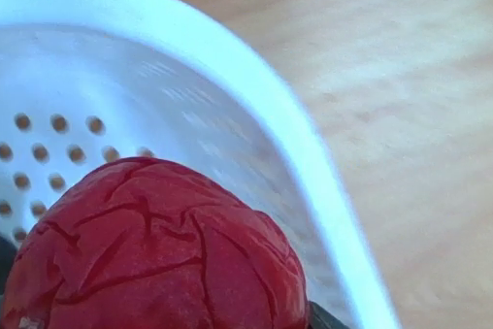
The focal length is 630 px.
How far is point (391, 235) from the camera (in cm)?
25.0
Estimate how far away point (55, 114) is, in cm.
21.4
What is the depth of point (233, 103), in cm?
13.7
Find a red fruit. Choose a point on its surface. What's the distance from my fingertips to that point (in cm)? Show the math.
Where the fingertips would meet: pixel (156, 318), depth ~ 14.9 cm
Red fruit: pixel (152, 315), depth ~ 10.7 cm
Forward = object depth - fingertip depth = 10.7 - 14.9 = -4.2 cm
Right of the fingertips ~ 0.0 cm
Down from the fingertips ~ -0.6 cm
Straight-line distance = sqrt(forward**2 + right**2 + down**2) = sqrt((-4.2)**2 + 0.0**2 + (-0.6)**2) = 4.2 cm
